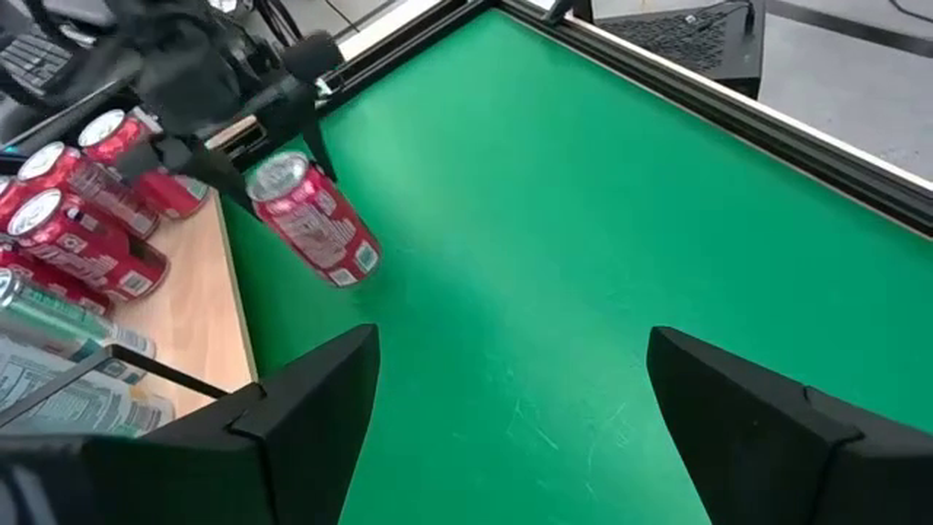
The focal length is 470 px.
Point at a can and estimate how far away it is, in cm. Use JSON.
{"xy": [63, 234], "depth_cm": 42.5}
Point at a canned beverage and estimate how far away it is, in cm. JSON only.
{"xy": [299, 203], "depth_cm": 36.6}
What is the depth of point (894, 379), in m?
0.29
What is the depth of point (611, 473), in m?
0.31
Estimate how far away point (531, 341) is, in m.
0.39
